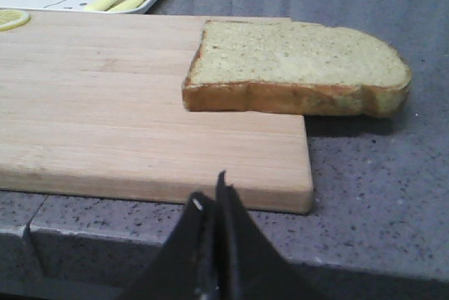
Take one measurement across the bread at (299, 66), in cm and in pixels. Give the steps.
Actual span ≈ 14.2 cm
Opposite edges: (192, 62), (410, 71)
Span in pixels = √((410 − 192)² + (71 − 62)²) = 218 px
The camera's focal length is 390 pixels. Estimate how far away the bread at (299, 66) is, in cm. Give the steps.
Distance from the camera = focal length × actual span ÷ span in pixels = 390 × 14.2 ÷ 218 = 25.4 cm
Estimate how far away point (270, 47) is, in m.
0.288
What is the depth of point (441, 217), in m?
0.192
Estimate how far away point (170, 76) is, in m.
0.286
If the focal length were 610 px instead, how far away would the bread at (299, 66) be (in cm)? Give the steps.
Distance from the camera = focal length × actual span ÷ span in pixels = 610 × 14.2 ÷ 218 = 39.7 cm
